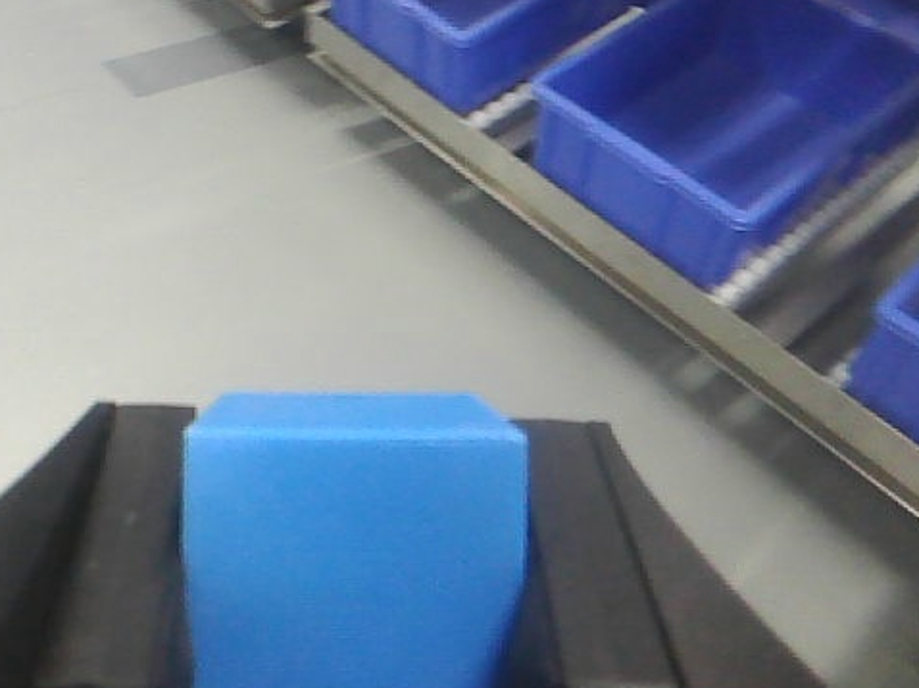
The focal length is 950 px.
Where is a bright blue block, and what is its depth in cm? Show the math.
Location: (354, 579)
Edge pixels: (184, 583), (521, 586)
Apparent span = sqrt((521 - 184)^2 + (586 - 583)^2) = 337 px
Physical span: about 3.5 cm
Distance from the camera = focal length * physical span / apparent span = 950 * 3.5 / 337 = 9.9 cm
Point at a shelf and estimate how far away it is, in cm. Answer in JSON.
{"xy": [637, 270], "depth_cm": 129.6}
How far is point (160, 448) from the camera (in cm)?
10.7
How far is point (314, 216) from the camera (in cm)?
165.3
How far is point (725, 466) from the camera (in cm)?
137.2
